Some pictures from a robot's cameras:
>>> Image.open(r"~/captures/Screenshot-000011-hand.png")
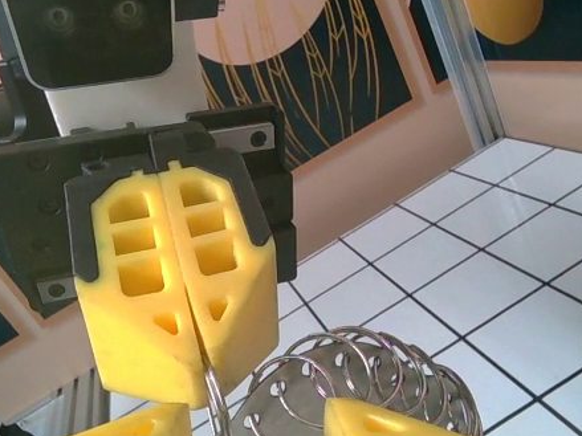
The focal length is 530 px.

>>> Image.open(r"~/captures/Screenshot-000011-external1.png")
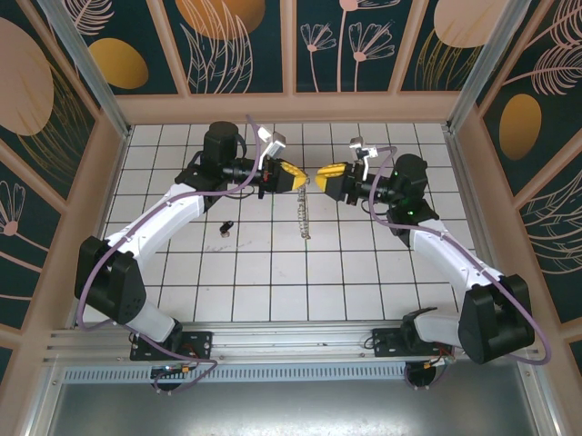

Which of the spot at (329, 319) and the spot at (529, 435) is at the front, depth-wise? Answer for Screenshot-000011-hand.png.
The spot at (529, 435).
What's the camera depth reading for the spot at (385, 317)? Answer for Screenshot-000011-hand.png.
Its depth is about 59.6 centimetres.
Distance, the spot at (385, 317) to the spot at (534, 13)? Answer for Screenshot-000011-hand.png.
My estimate is 42.4 centimetres.
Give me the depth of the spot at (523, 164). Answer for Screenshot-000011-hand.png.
Looks like 74.0 centimetres.
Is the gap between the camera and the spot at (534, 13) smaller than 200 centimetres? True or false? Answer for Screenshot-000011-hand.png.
true
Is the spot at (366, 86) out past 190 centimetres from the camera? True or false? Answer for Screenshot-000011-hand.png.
false
